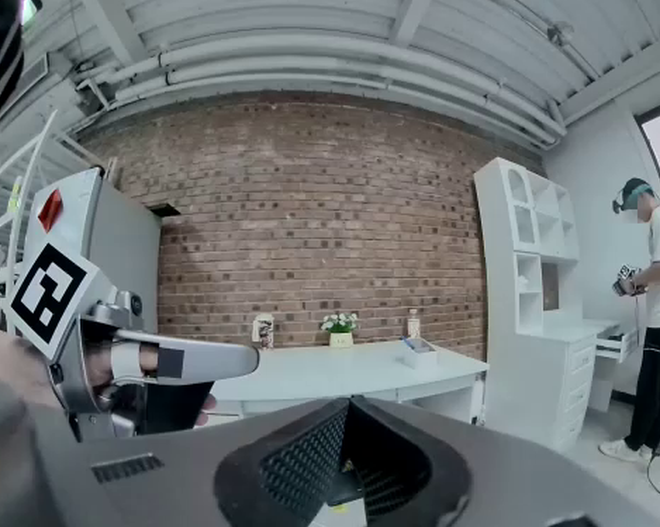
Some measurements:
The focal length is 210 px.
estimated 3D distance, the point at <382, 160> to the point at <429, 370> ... 1293 millimetres
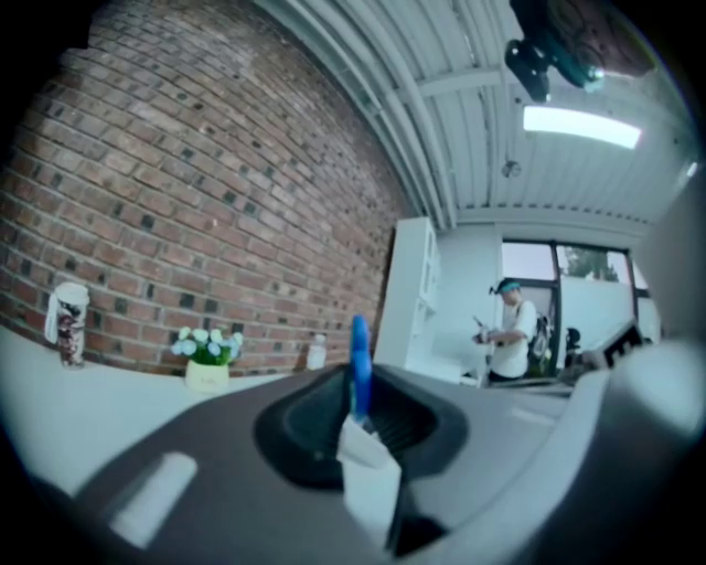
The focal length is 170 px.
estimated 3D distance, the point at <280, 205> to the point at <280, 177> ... 122 millimetres
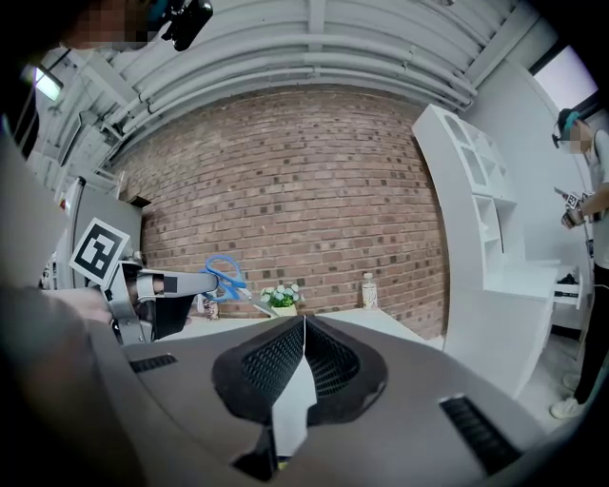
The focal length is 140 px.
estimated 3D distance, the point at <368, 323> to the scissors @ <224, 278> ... 559 millimetres
